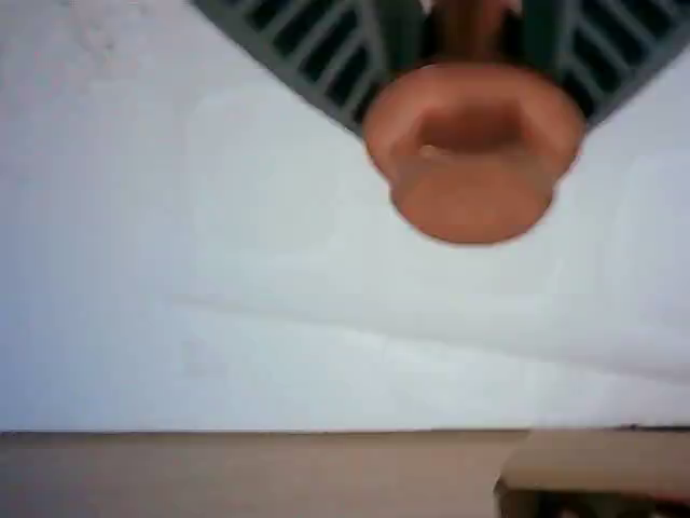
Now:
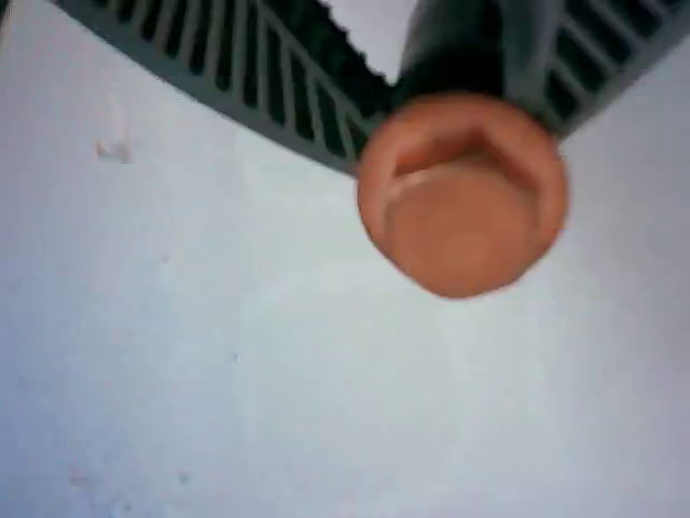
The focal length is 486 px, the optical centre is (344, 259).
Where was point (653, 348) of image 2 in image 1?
out of view
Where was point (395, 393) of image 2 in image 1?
out of view
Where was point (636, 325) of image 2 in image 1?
out of view
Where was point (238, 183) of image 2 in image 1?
[306, 394]
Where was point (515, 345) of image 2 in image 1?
out of view
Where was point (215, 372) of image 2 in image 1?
out of view
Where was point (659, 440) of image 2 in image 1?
out of view
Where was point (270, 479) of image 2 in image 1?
out of view
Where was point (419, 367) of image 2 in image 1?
out of view
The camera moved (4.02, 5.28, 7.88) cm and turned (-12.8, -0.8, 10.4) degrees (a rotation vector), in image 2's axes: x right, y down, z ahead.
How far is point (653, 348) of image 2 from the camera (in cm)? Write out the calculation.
Match in image 1: out of view, so can't triangulate
Depth by eye ≈ 26.6 cm
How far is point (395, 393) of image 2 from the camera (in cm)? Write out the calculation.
Match in image 1: out of view, so can't triangulate
Depth by eye ≈ 24.2 cm
